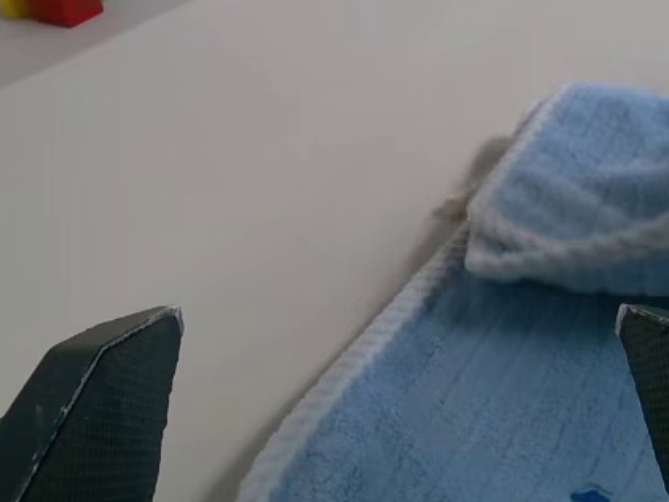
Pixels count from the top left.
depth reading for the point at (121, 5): 20.8in
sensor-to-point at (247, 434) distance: 7.8in
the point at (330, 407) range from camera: 7.7in
